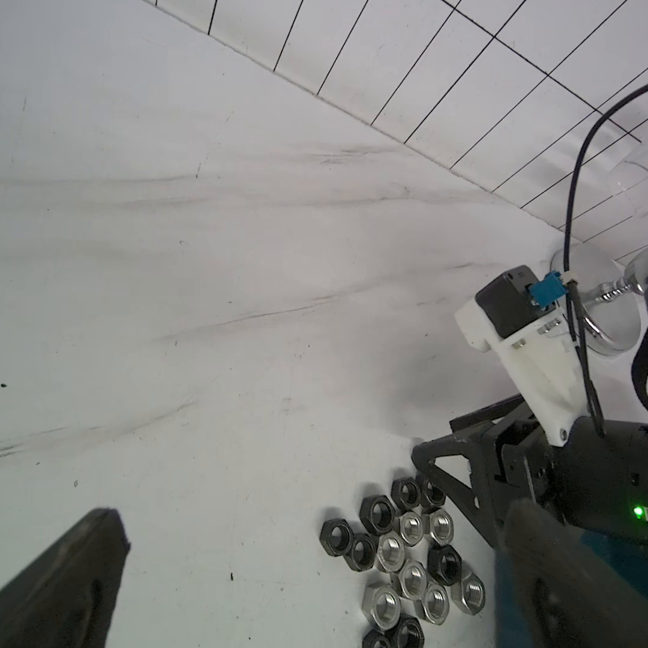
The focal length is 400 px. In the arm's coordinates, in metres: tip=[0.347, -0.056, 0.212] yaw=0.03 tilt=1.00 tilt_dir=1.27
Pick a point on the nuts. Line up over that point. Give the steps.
Nuts: pixel (392, 552)
Going straight down, the gripper lands at: (157, 509)
Error right in the picture ≈ 0.175 m
Error up in the picture ≈ -0.029 m
Picture right, in the arm's axes = (cos(yaw), sin(yaw)) = (cos(0.03), sin(0.03)) = (1.000, 0.030)
Picture up, in the arm's axes = (-sin(yaw), cos(yaw)) = (-0.030, 1.000)
Move = error right * picture right + error up * picture up = 0.175 * (1.000, 0.030) + (-0.029) * (-0.030, 1.000) = (0.176, -0.024) m
Goal = tip + move = (0.347, -0.056) + (0.176, -0.024) = (0.523, -0.080) m
Length of the move = sqrt(0.176^2 + (-0.024)^2) = 0.178 m
Already lined up (within 0.02 m)? 0.178 >= 0.02, so no
